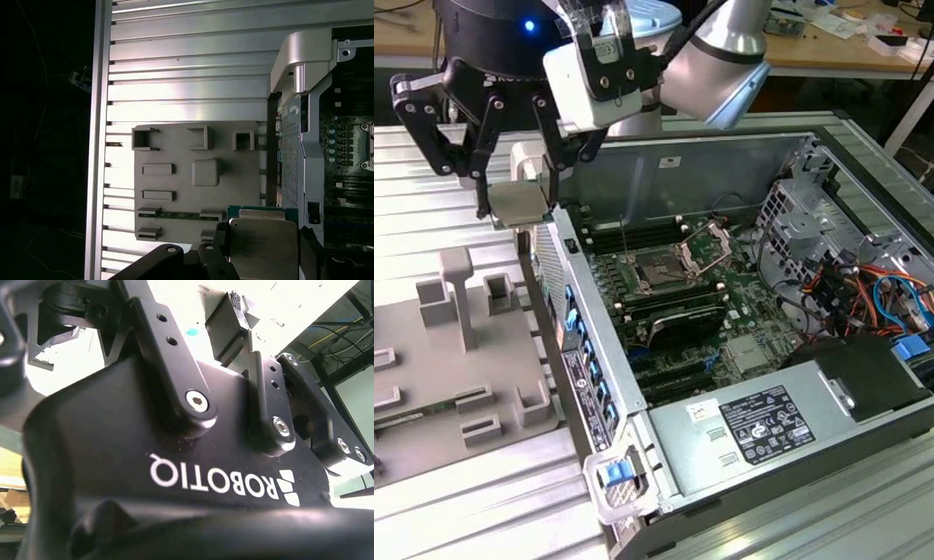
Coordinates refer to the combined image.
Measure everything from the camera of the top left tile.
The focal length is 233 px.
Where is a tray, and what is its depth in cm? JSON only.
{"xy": [196, 175], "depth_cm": 25.2}
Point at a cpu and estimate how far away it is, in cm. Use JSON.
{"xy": [263, 251], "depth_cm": 12.2}
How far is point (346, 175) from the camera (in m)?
0.319
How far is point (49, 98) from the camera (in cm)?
144.2
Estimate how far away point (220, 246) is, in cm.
10.5
